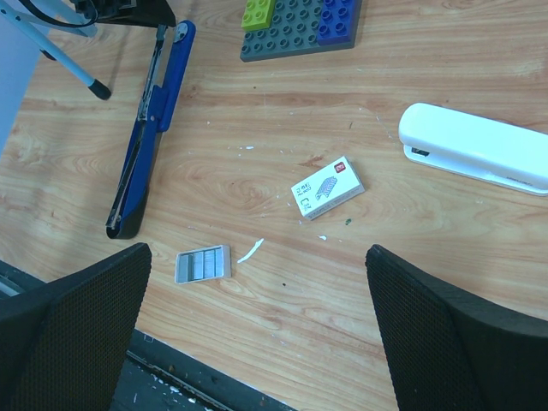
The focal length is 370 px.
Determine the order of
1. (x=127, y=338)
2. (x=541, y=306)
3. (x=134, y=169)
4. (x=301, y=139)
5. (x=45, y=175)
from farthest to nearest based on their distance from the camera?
1. (x=45, y=175)
2. (x=134, y=169)
3. (x=301, y=139)
4. (x=541, y=306)
5. (x=127, y=338)

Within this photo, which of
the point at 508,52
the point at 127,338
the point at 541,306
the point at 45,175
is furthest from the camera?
the point at 45,175

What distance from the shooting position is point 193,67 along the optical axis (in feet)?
1.478

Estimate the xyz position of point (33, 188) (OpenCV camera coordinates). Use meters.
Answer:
(-0.368, -0.026, 0.556)

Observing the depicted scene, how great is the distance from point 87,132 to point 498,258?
0.522m

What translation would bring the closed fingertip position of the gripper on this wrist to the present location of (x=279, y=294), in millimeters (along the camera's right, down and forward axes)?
(12, 58, 171)

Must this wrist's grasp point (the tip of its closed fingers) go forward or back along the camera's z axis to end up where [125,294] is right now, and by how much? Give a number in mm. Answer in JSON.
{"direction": "back", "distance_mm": 25}

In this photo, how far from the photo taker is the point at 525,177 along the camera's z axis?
228 millimetres

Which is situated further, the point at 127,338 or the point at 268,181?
the point at 268,181

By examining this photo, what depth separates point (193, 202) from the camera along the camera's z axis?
1.293ft

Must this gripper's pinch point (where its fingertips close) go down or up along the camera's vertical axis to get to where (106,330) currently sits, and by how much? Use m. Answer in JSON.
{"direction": "down", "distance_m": 0.019}

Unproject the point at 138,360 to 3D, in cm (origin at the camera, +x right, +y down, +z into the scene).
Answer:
(-14.1, 16.0, 38.0)

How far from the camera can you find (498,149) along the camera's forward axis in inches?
9.00

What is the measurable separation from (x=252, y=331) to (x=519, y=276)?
0.208 metres

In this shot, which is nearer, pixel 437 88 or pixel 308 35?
pixel 437 88

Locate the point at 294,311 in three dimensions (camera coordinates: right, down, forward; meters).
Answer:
(0.017, 0.089, 0.309)

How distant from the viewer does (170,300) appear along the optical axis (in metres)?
0.375

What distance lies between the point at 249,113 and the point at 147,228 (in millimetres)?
173

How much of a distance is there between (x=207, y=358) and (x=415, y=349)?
0.276 metres

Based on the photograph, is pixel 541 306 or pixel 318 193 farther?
pixel 318 193

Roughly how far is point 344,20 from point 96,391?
344 millimetres

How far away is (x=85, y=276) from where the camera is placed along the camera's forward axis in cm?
10.2

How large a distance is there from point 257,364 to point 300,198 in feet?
0.479

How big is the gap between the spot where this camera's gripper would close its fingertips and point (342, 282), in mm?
165

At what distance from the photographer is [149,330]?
0.378 metres

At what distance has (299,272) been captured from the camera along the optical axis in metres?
0.317

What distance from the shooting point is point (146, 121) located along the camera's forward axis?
16.74 inches
